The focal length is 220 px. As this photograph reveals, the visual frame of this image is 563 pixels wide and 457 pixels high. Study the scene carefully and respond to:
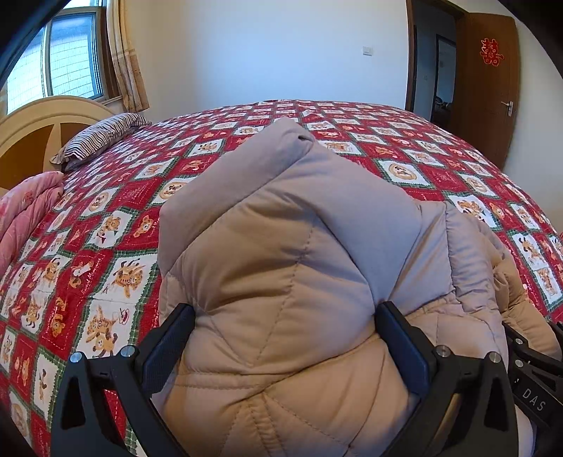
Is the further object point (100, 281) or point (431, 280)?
point (100, 281)

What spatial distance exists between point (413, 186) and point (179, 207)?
312 mm

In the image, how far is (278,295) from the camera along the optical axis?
0.09m

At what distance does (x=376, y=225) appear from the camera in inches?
3.65

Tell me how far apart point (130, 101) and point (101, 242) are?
171.3cm

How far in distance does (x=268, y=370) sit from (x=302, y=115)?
75.5 cm

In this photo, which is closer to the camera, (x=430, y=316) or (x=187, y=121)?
(x=430, y=316)

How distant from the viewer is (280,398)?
0.07m

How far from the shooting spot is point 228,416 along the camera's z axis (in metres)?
0.06

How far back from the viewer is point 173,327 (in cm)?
8.0

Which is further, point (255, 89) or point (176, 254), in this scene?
point (255, 89)

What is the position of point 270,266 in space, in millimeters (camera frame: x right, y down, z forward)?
(-5, 10, 88)

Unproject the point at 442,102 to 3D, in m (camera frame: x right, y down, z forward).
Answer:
(2.955, -2.597, 2.568)

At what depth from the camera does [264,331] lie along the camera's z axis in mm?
82

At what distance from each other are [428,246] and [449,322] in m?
0.04

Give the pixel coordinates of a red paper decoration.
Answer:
(491,51)

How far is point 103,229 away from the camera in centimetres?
25.0

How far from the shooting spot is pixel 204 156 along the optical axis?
1.337 ft
